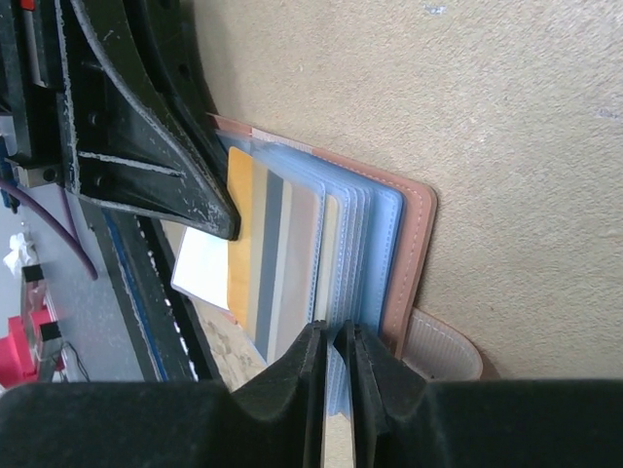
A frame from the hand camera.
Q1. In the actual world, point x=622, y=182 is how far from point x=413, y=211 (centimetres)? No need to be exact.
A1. Best guess: 6 centimetres.

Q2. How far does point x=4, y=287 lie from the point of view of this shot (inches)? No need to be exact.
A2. Somewhere near 98 inches.

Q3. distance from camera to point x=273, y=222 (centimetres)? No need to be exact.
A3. 17 centimetres, roughly.

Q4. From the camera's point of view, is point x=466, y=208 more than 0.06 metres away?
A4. Yes.

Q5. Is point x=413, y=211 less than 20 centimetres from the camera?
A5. Yes.

